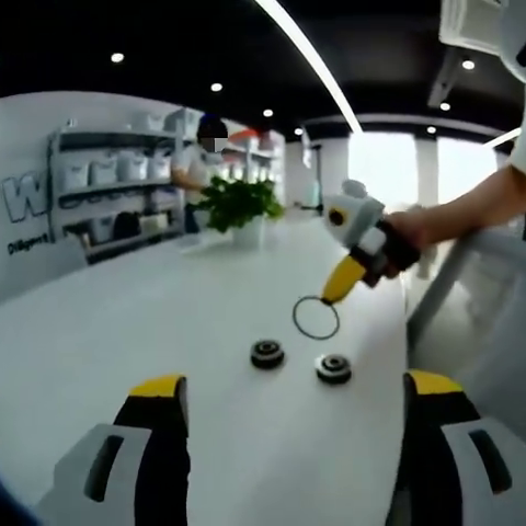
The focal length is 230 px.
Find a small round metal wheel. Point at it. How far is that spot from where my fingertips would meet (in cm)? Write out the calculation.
Where the fingertips would meet: pixel (297, 379), depth: about 11.6 cm
Small round metal wheel: pixel (266, 351), depth: about 27.8 cm
Forward = object depth - fingertip depth = 27.8 - 11.6 = 16.2 cm
Right of the fingertips: about -3.3 cm
Down from the fingertips: about 4.3 cm
Total distance = sqrt(forward^2 + right^2 + down^2) = sqrt(16.2^2 + (-3.3)^2 + 4.3^2) = 17.1 cm
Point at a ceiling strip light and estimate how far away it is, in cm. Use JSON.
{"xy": [330, 82], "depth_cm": 230.3}
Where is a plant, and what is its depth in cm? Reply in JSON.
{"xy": [232, 203], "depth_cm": 85.3}
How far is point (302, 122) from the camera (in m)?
4.255
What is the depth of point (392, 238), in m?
0.277
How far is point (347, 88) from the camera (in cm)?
320.3
